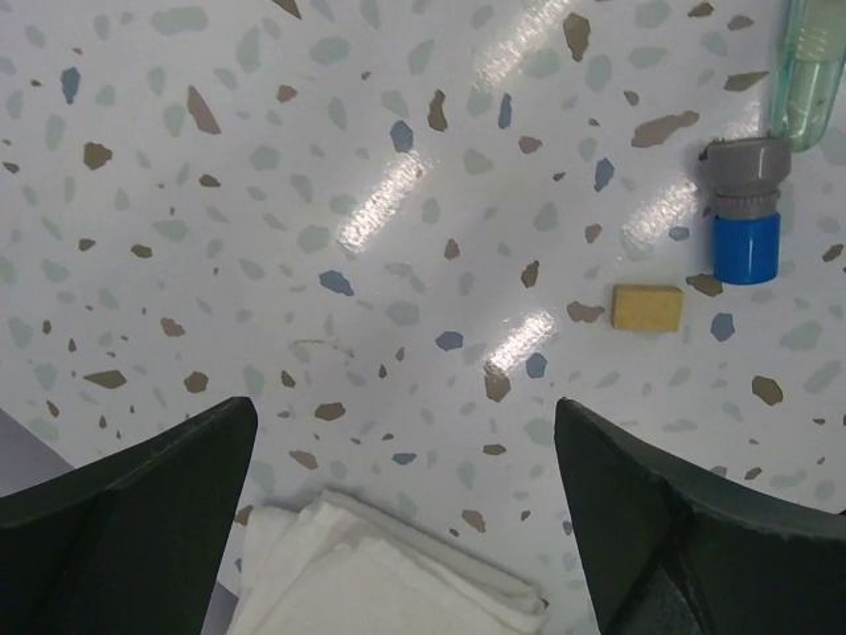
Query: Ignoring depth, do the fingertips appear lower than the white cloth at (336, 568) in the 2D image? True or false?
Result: False.
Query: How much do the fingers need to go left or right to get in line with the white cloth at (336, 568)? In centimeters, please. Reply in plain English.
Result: Close to 5.3cm left.
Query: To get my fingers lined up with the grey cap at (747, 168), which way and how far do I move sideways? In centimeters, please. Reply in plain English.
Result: For the grey cap at (747, 168): 14.5cm right.
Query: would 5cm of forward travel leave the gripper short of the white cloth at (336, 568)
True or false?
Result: false
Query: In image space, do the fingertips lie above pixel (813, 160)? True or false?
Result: False.
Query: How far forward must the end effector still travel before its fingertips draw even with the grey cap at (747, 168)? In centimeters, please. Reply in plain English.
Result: It's 11.3cm.
